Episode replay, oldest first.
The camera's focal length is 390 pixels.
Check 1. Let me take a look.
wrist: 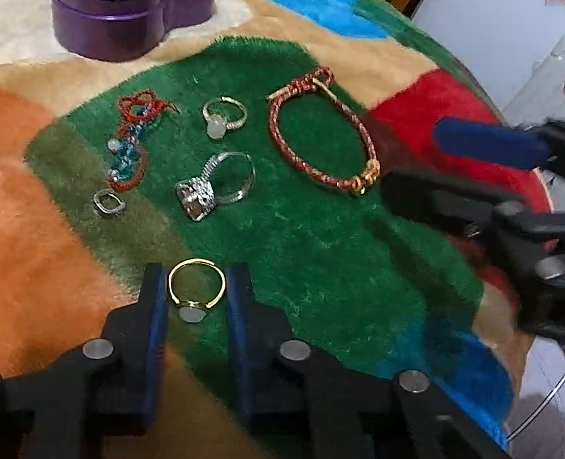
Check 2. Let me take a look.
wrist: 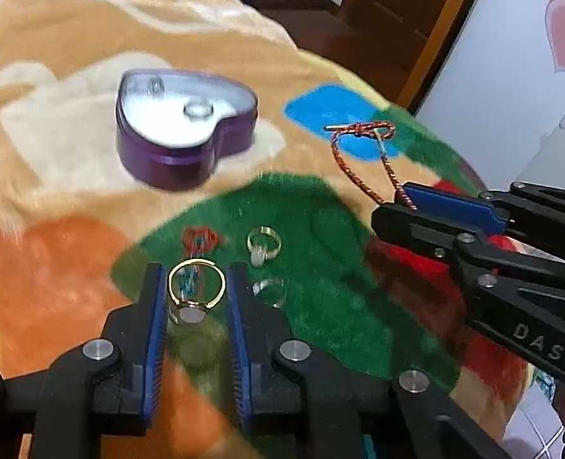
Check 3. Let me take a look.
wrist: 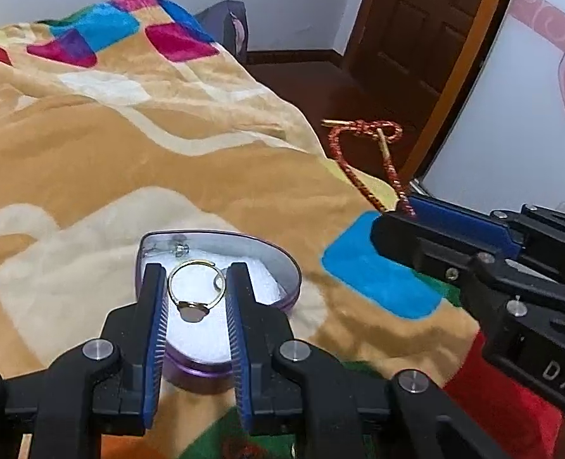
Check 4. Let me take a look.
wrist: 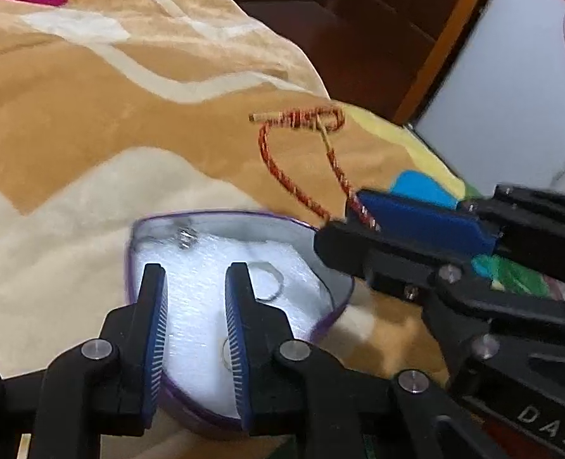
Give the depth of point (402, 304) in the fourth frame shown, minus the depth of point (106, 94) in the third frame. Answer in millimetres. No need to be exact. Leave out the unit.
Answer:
-279
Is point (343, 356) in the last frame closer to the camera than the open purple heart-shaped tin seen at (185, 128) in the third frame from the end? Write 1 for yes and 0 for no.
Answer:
1
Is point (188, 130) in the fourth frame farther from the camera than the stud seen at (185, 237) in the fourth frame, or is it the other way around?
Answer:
point (188, 130) in the fourth frame
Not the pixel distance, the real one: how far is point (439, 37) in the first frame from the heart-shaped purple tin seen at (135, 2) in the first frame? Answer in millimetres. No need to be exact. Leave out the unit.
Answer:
1207
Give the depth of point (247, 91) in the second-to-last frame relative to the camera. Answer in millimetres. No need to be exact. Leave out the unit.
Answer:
609
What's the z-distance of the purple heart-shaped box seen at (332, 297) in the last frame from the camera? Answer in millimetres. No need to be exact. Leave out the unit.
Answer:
168
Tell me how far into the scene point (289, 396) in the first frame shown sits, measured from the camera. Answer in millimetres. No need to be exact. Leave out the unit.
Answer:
76
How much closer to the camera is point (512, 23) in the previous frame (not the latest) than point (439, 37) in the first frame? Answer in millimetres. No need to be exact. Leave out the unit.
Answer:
193
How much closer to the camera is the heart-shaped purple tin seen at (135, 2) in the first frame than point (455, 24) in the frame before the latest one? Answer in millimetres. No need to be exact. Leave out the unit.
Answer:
1380
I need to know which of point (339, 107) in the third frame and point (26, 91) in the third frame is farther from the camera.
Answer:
point (339, 107) in the third frame
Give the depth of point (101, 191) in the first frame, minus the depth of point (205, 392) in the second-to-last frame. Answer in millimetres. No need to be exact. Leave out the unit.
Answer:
-73
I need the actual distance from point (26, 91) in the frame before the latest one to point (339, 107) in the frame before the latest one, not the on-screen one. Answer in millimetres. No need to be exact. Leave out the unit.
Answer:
1635
